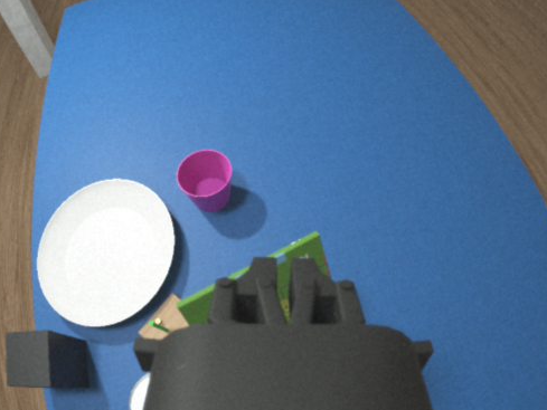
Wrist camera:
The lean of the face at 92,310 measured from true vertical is 56 deg.
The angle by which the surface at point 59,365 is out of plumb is 0 deg.
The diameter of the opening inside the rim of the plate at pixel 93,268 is 20 centimeters.
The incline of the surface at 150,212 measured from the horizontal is 35 deg.
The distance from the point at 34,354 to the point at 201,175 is 30 centimeters.
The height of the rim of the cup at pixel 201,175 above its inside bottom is 5 centimeters.
